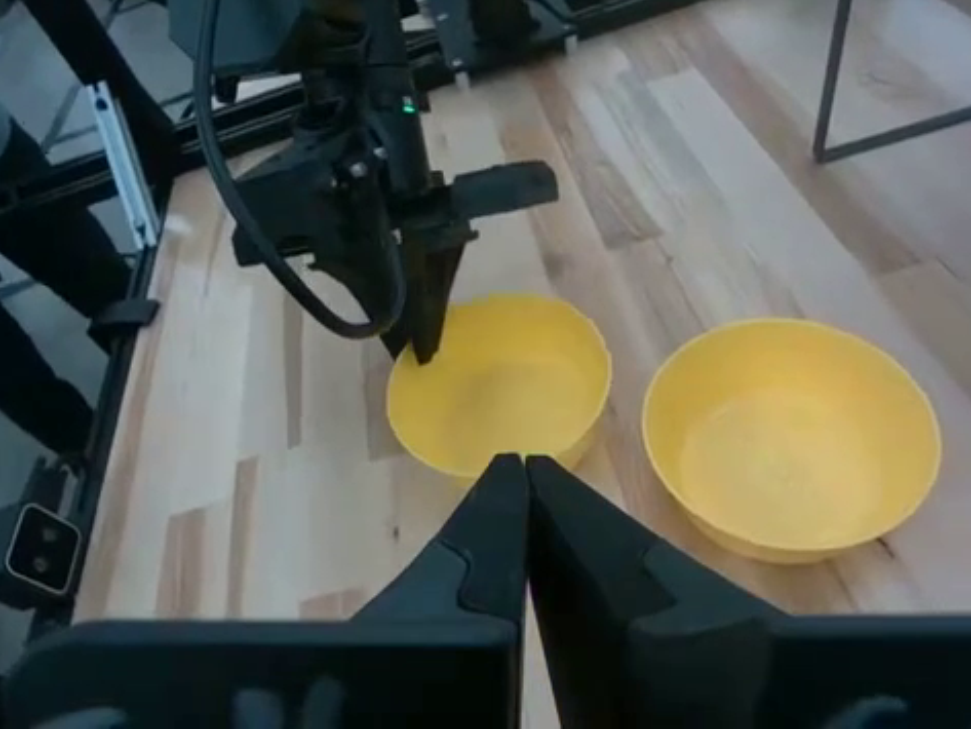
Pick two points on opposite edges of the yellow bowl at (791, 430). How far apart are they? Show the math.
Real size ~ 11.6 cm
Edge pixels: (666, 483), (919, 386)
Size in pixels = sqrt((919 - 666)**2 + (483 - 386)**2) = 271 px
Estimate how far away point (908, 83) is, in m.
0.478
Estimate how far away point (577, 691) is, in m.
0.075
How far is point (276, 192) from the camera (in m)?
0.297
